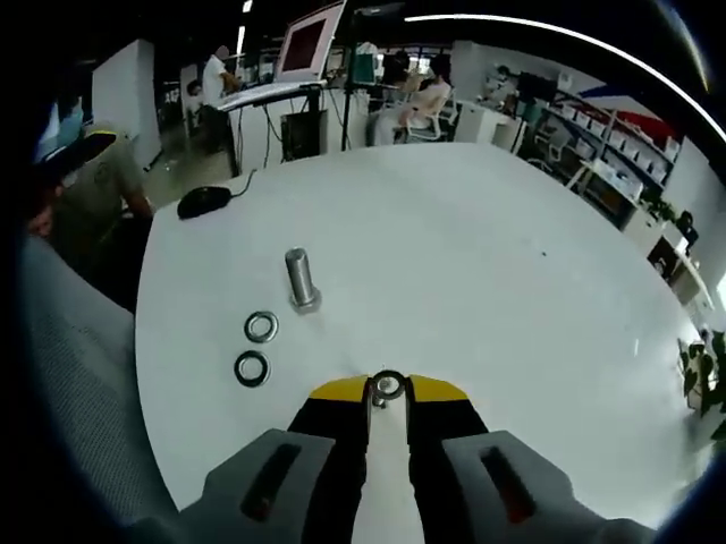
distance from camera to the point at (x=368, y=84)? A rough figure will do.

The camera is 134 cm from the point at (x=368, y=84).

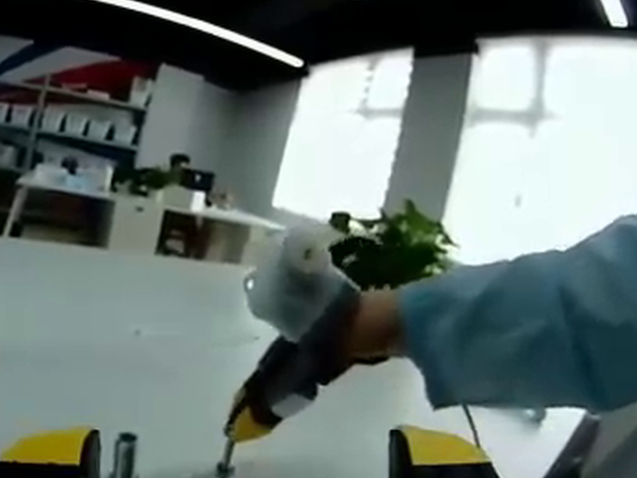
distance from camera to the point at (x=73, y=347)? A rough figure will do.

The camera is 48 cm from the point at (x=73, y=347).

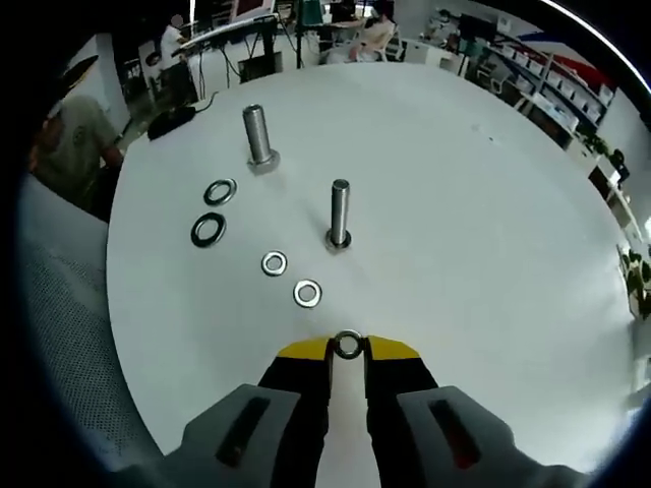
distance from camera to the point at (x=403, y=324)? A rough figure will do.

The camera is 13 cm from the point at (x=403, y=324).

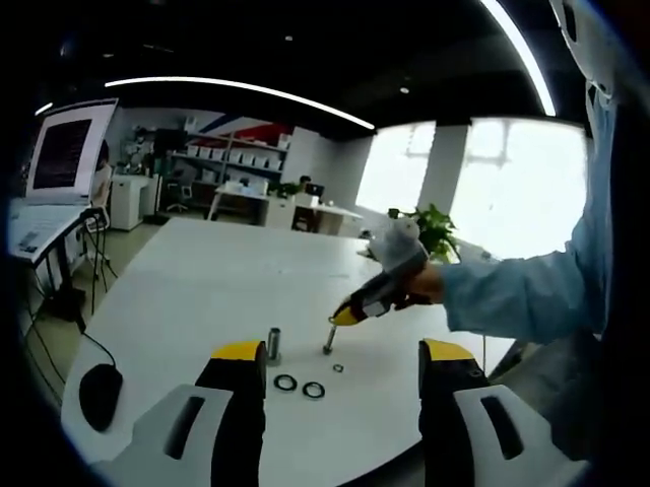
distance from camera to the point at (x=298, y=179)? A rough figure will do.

The camera is 555 cm from the point at (x=298, y=179).

